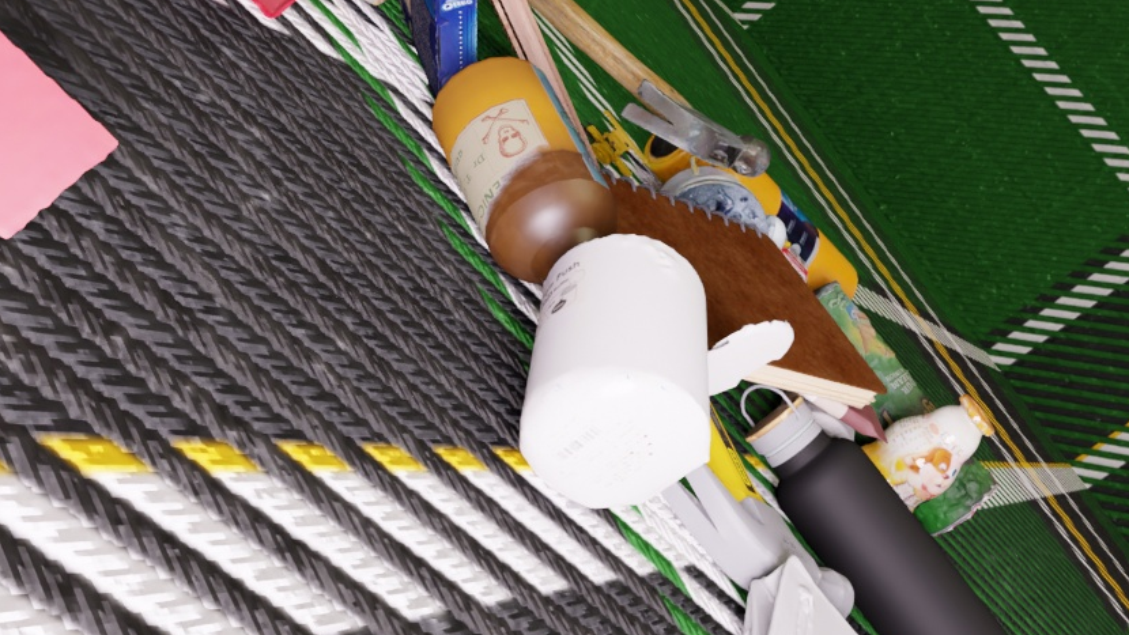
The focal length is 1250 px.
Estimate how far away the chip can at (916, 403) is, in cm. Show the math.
Opposite edges: (816, 292), (982, 503)
Actual size parallel to the image plane ≈ 22.4 cm
Apparent size = √((982 − 816)² + (503 − 292)²) = 268 px
Distance from the camera = focal length × actual size / apparent size = 1250 × 22.4 / 268 = 104.5 cm
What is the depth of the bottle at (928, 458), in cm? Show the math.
Opposite edges: (887, 481), (983, 406)
Actual size parallel to the image plane ≈ 9.2 cm
Apparent size = √((983 − 887)² + (481 − 406)²) = 122 px
Distance from the camera = focal length × actual size / apparent size = 1250 × 9.2 / 122 = 94.3 cm
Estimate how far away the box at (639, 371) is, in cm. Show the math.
Opposite edges: (693, 266), (548, 487)
Actual size parallel to the image plane ≈ 11.8 cm
Apparent size = √((693 − 548)² + (487 − 266)²) = 264 px
Distance from the camera = focal length × actual size / apparent size = 1250 × 11.8 / 264 = 55.9 cm
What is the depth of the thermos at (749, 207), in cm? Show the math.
Opposite edges: (645, 143), (859, 282)
Actual size parallel to the image plane ≈ 22.2 cm
Apparent size = √((859 − 645)² + (282 − 143)²) = 255 px
Distance from the camera = focal length × actual size / apparent size = 1250 × 22.2 / 255 = 108.8 cm
